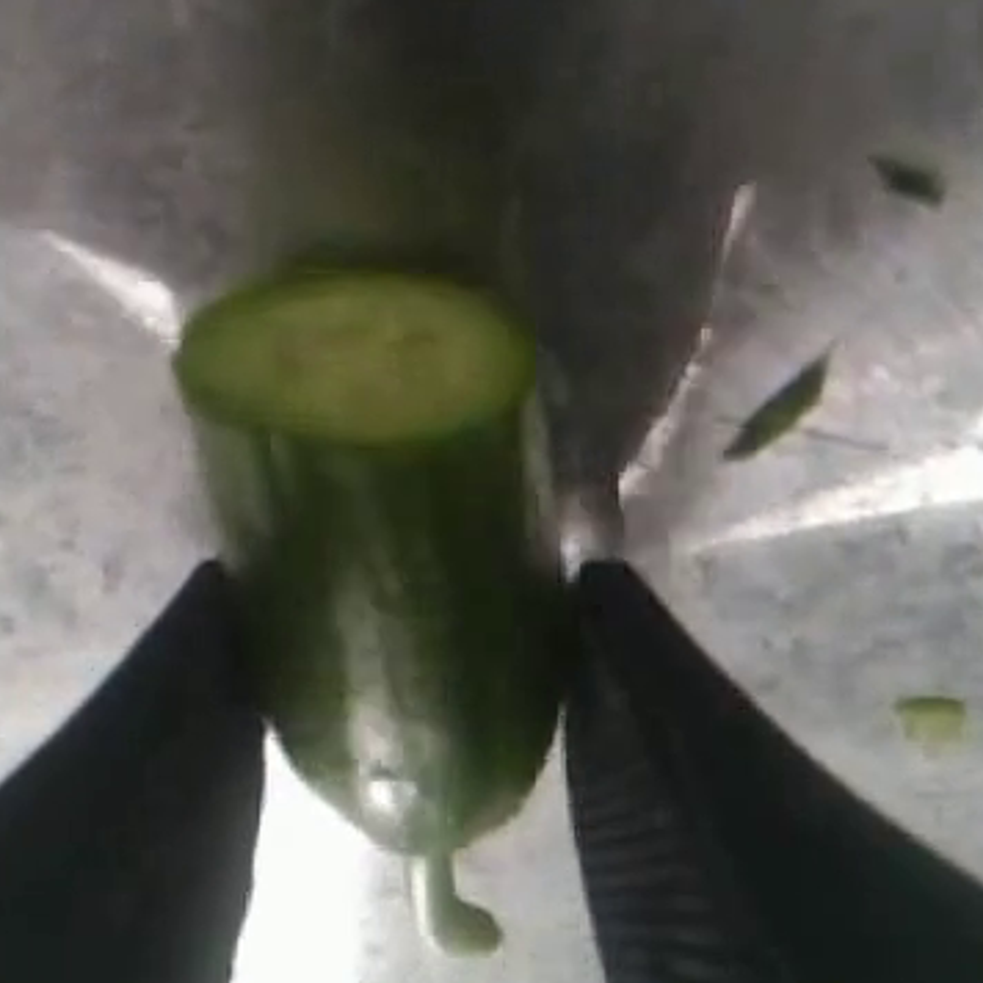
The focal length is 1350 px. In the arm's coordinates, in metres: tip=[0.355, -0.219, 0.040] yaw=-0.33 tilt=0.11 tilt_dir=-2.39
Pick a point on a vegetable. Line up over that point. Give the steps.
Vegetable: at (363, 501)
Spot straight below the gripper: (417, 661)
Offset right in the image ≈ -0.004 m
Offset up in the image ≈ 0.027 m
Image right, in the arm's axes = (cos(yaw), sin(yaw)) = (cos(-0.33), sin(-0.33)) = (0.946, -0.324)
Image up, in the arm's axes = (-sin(yaw), cos(yaw)) = (0.324, 0.946)
Move = offset right · image right + offset up · image up = -0.004 · (0.946, -0.324) + 0.027 · (0.324, 0.946) = (0.005, 0.027) m
New position = tip + move = (0.355, -0.219) + (0.005, 0.027) = (0.360, -0.192) m
Distance to move = √(0.005² + 0.027²) = 0.027 m
Lined up to begin with (within 0.02 m)? 0.027 ≥ 0.02, so no
